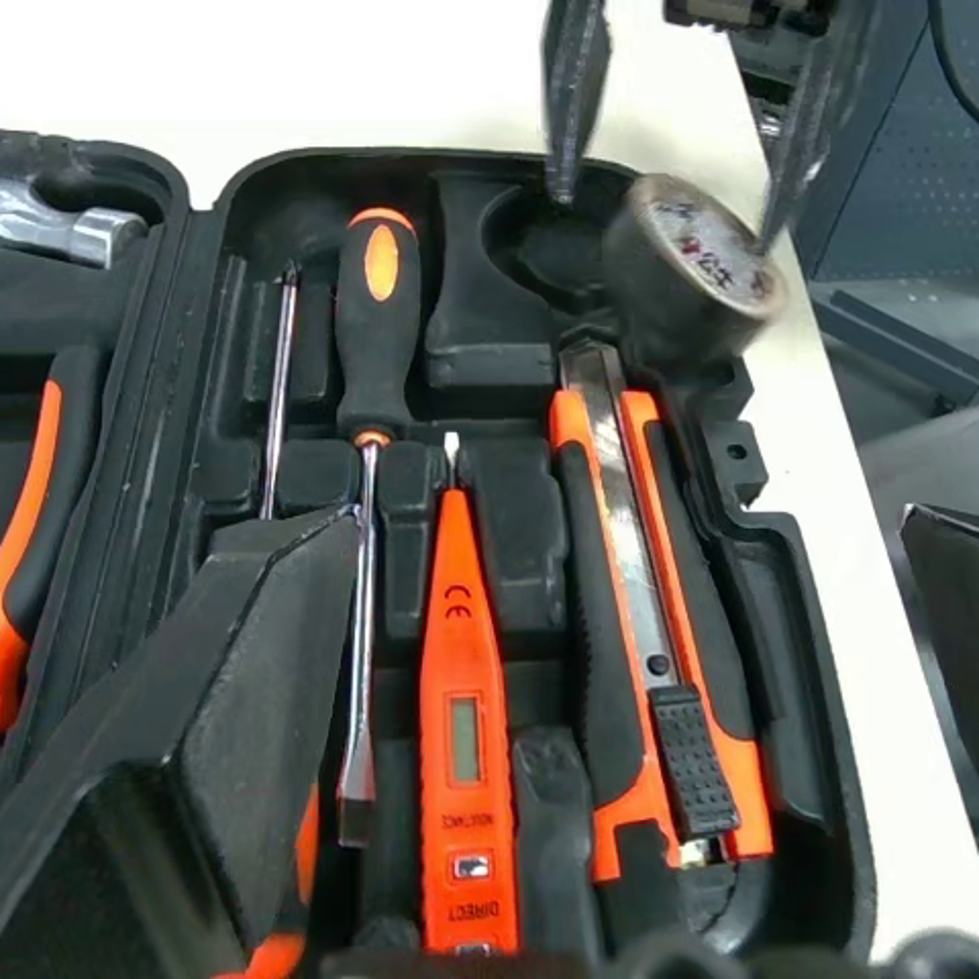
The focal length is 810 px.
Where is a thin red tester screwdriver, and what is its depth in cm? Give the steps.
Location: (466, 714)
Opposite edges: (420, 694), (503, 691)
Size in the image = √((503 - 420)² + (694 - 691)²) = 83 px
True size ≈ 1.7 cm
Distance = focal length × true size / size in the image = 810 × 1.7 / 83 = 16.6 cm
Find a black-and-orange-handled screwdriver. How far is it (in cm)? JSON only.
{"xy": [370, 306], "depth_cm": 21.6}
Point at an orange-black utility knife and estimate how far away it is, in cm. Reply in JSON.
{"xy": [637, 614], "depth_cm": 18.8}
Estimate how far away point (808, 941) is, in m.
0.147
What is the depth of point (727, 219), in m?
0.210
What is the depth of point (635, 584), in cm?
19.2
